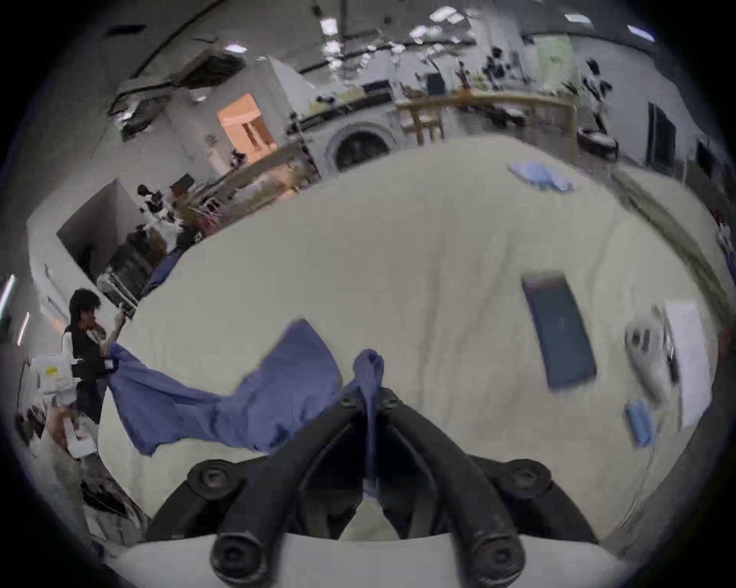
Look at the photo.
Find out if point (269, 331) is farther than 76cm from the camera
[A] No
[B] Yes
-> [A]
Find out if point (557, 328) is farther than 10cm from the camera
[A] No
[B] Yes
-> [B]
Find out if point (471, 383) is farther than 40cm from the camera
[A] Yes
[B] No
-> [B]
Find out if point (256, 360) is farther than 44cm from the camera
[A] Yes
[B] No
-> [B]
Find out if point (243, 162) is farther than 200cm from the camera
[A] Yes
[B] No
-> [A]
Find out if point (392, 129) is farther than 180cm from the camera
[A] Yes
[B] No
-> [B]
